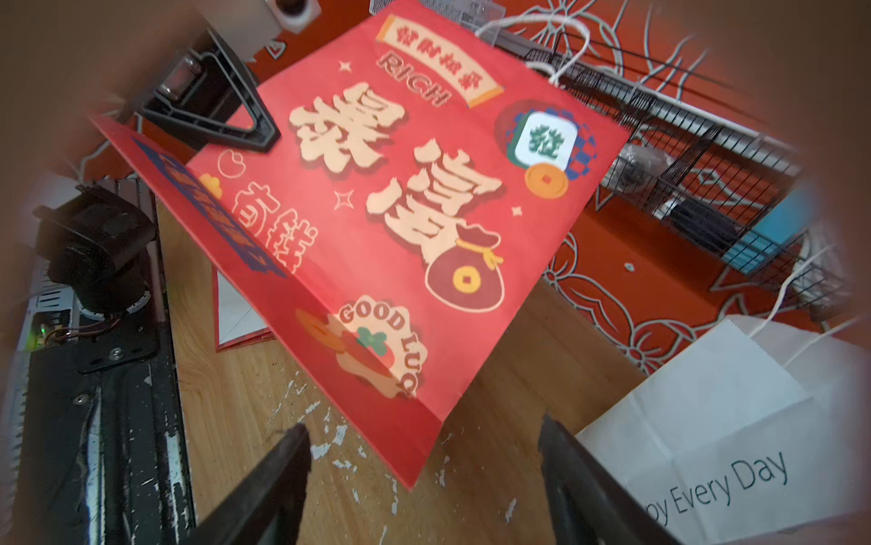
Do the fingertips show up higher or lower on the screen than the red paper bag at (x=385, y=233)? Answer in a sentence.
The fingertips are lower in the photo.
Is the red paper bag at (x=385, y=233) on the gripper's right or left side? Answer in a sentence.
Measured against the claw, the red paper bag at (x=385, y=233) lies left.
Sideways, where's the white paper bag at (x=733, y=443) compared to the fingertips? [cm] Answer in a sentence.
The lateral move that lines the hand up with the white paper bag at (x=733, y=443) is 28.4 centimeters right.
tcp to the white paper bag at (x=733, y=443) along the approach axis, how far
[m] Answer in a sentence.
For the fingertips to be even with the white paper bag at (x=733, y=443), the arm must advance 0.124 meters.
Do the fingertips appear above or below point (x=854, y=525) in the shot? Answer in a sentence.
In the shot, the fingertips are above point (x=854, y=525).
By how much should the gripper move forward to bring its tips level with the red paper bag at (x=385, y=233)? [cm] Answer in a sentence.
The approach-axis offset between the TCP and the red paper bag at (x=385, y=233) is 10.2 centimeters.
